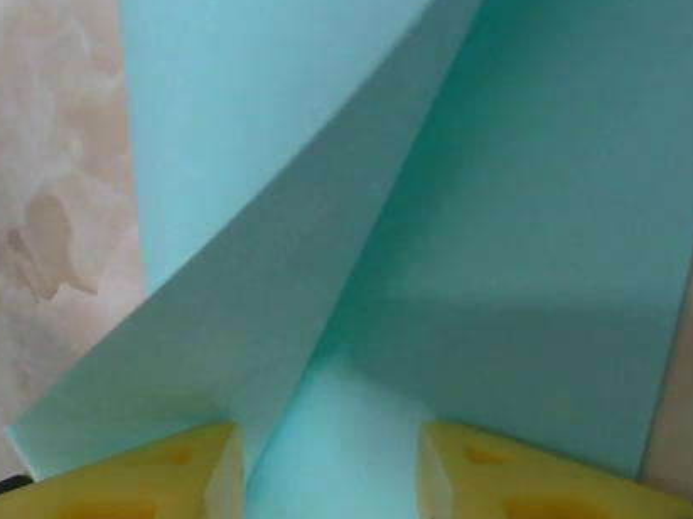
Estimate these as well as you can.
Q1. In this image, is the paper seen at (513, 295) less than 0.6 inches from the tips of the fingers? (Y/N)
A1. N

